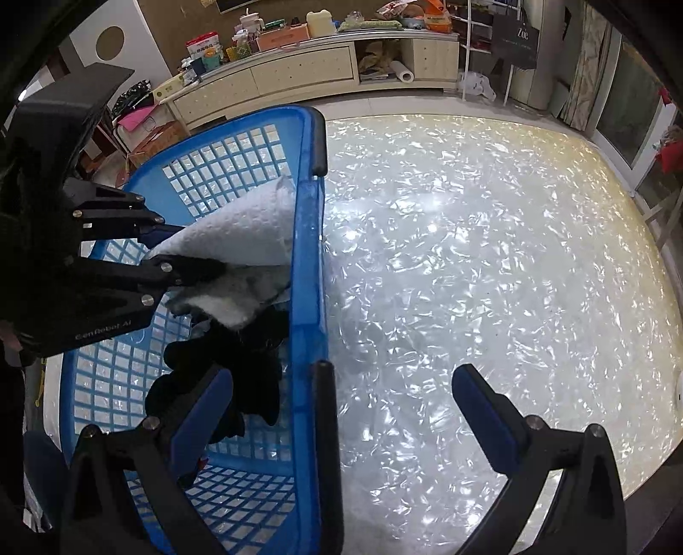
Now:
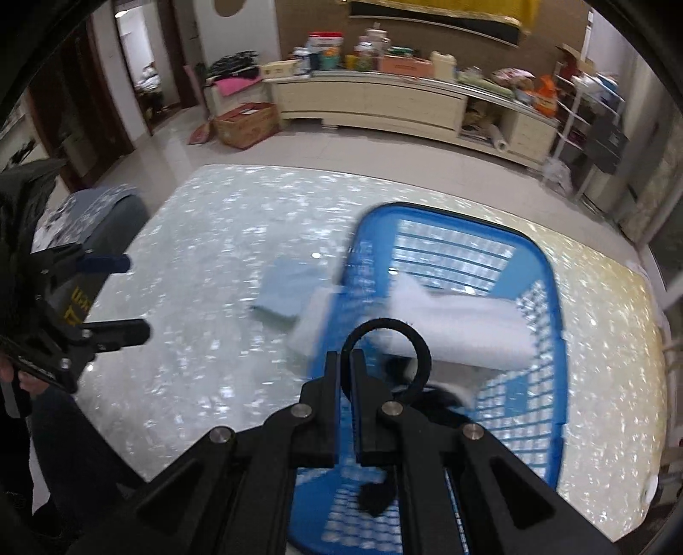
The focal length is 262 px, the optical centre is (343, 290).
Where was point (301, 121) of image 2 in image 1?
[208, 126]
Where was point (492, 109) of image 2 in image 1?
[388, 46]
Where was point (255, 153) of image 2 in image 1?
hidden
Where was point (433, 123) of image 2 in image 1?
[329, 79]
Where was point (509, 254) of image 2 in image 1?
[278, 134]
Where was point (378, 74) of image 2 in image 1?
[260, 54]
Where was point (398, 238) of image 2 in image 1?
[174, 183]
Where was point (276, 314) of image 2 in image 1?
hidden
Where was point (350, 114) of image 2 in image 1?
[247, 101]
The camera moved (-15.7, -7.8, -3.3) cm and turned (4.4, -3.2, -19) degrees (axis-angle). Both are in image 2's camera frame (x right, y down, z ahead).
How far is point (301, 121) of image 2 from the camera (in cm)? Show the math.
In image 1: (208, 126)
Lens distortion: too large to triangulate
Estimated depth ≈ 152.7 cm
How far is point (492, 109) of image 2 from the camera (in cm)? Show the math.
In image 1: (388, 46)
Lens distortion: too large to triangulate
Estimated depth ≈ 117.0 cm
